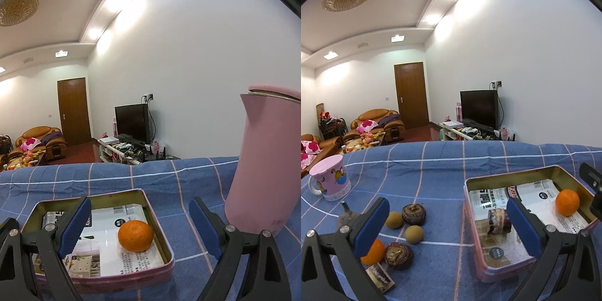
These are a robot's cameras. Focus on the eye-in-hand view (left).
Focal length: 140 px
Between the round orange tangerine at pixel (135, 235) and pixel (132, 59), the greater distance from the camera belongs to pixel (132, 59).
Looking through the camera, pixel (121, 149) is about 1.7 metres away.
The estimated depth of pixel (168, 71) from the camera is 1.3 metres.
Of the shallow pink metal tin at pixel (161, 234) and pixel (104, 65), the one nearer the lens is the shallow pink metal tin at pixel (161, 234).
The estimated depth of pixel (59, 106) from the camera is 3.4 metres.
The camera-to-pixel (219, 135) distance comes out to 1.0 metres.
